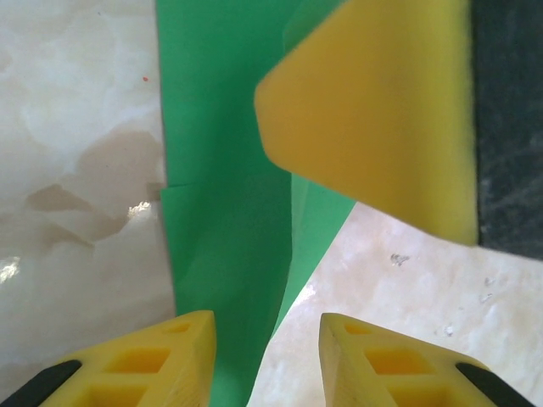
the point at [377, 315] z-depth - 15.2cm
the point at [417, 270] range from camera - 16.7cm
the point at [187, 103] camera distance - 11.2cm
